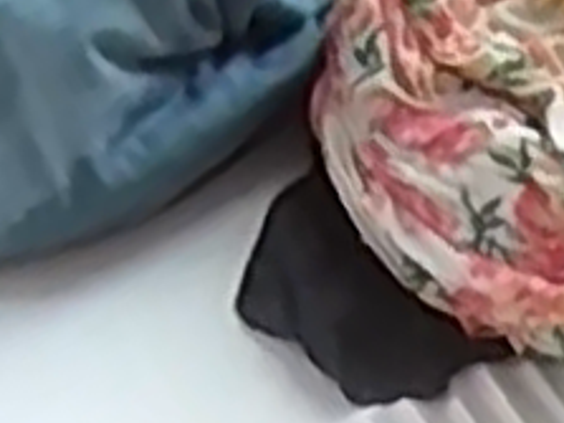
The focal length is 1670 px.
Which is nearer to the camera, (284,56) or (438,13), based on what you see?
(438,13)

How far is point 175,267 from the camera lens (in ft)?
2.228

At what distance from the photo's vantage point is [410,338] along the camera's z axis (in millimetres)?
620

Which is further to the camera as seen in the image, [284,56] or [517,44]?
[284,56]

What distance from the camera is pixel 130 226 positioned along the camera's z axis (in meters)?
0.688

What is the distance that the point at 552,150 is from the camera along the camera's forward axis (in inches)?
23.13

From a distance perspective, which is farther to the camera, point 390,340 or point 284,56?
point 284,56

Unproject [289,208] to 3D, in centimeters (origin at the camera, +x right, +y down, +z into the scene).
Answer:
(0.3, -0.1, 66.0)

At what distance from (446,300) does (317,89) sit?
108 mm

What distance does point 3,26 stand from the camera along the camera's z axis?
661 mm

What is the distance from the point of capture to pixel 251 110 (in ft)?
2.265

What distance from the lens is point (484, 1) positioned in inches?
25.85

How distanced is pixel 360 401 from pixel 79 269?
13.2cm

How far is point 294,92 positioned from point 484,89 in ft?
0.326

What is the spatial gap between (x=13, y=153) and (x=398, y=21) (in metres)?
0.158

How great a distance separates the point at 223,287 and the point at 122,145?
0.068 meters

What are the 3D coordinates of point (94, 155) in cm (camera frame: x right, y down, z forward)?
(-7.1, -2.2, 65.7)

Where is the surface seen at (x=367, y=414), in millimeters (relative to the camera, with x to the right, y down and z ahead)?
(31, 73, 611)

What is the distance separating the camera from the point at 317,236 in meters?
0.640

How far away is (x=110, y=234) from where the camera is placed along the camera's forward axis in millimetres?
679

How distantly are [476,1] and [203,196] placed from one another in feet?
0.461
